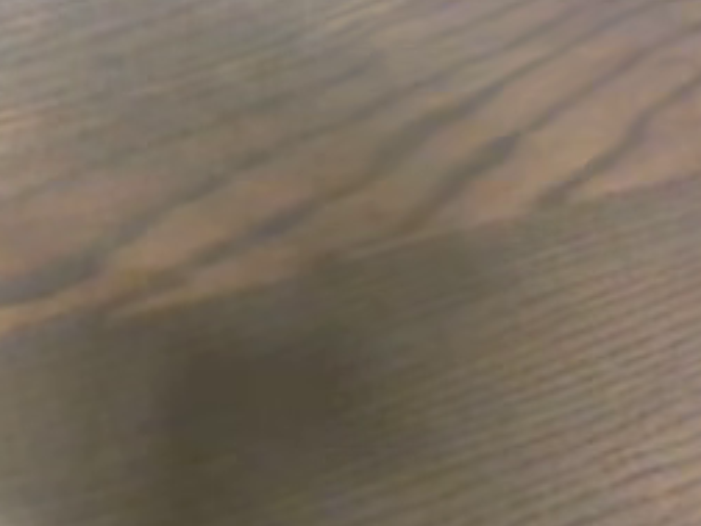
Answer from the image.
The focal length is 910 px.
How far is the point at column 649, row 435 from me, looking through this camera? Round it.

Roughly 28 cm

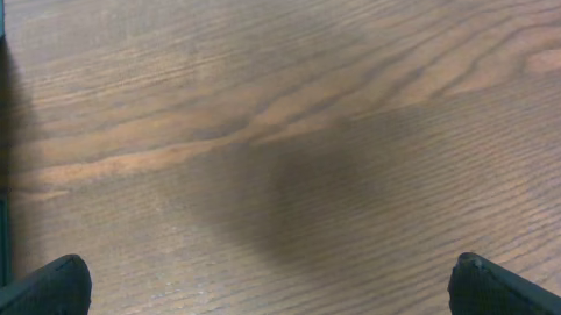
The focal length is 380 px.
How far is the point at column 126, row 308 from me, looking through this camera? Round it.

Roughly 24 cm

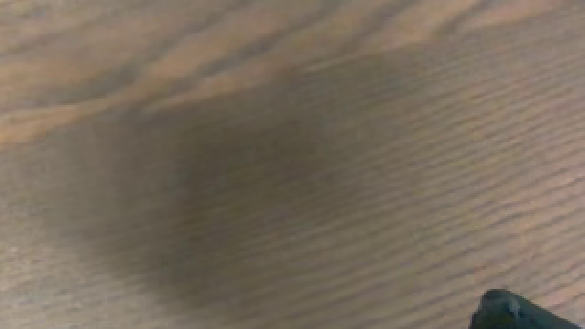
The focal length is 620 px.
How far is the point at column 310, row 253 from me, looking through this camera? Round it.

Roughly 26 cm

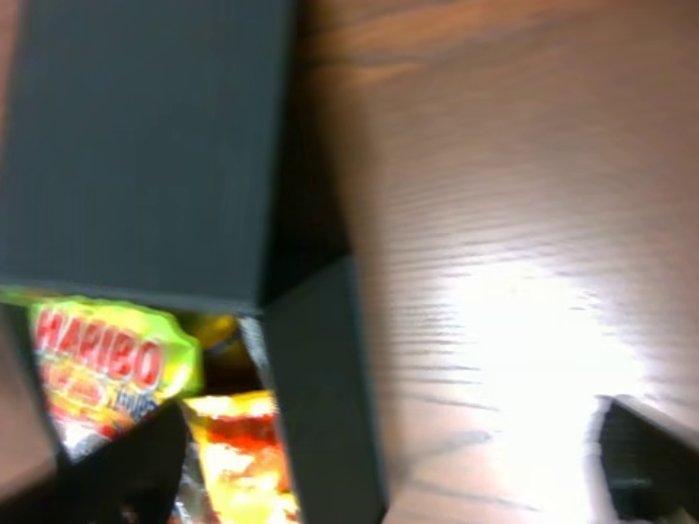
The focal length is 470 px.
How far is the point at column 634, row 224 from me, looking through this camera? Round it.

Roughly 18 cm

